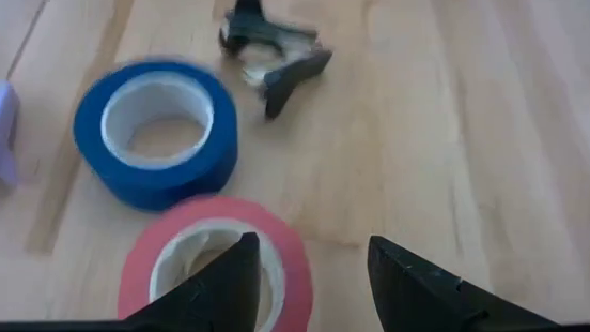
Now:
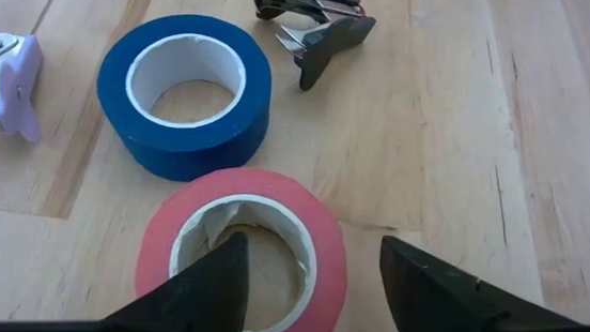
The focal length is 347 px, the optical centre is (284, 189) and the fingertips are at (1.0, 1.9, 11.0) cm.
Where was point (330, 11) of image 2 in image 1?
[290, 45]
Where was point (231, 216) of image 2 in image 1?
[203, 244]
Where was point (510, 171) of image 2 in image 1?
[460, 185]
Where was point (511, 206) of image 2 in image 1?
[463, 217]
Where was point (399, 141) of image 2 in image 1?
[359, 163]
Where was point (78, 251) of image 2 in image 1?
[62, 284]
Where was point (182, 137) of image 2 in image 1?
[156, 174]
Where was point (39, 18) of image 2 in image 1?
[14, 62]
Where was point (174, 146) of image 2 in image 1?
[149, 182]
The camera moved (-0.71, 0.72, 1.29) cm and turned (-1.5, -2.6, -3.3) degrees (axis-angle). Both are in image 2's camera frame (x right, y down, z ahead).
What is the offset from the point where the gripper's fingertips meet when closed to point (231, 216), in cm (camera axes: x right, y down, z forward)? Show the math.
Same point in image 1: (203, 244)
Lens distortion: small
Without the rotation = (203, 244) rotated by (1.5, 2.6, 3.3) degrees = (217, 230)
Parallax in x = 217 - 231 = -14 px
Pixels from centre = 217 - 284 = -67 px
Depth = (focal length * move right - pixels from centre * move ahead) / parallax = (347 * (-0.71) - (-67) * 1.29) / (-14) = (-246.37 - (-86.43)) / (-14) = -159.94 / (-14) = 11.4 cm
Right of the camera = (x - centre x) * depth / focal length = (231 - 284) * 11.4 / 347 = -1.7 cm
Down from the camera = (y - centre y) * depth / focal length = (216 - 189) * 11.4 / 347 = 0.9 cm
Offset = (right, down, depth) - fingertips = (-1.7, 0.9, 11.4) - (1.0, 1.9, 11.0) = (-2.7, -1.0, 0.4) cm
Between the fingers? maybe
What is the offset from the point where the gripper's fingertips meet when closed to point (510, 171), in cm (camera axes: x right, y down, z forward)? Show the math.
Same point in image 1: (460, 185)
Lens distortion: small
Without the rotation = (460, 185) rotated by (1.5, 2.6, 3.3) degrees = (481, 187)
Parallax in x = 481 - 510 = -29 px
Pixels from centre = 481 - 284 = 197 px
Depth = (focal length * move right - pixels from centre * move ahead) / parallax = (347 * (-0.71) - 197 * 1.29) / (-29) = (-246.37 - 254.13) / (-29) = -500.5 / (-29) = 17.3 cm
Right of the camera = (x - centre x) * depth / focal length = (510 - 284) * 17.3 / 347 = 11.3 cm
Down from the camera = (y - centre y) * depth / focal length = (171 - 189) * 17.3 / 347 = -0.9 cm
Offset = (right, down, depth) - fingertips = (11.3, -0.9, 17.3) - (1.0, 1.9, 11.0) = (10.3, -2.8, 6.3) cm
Between the fingers? no
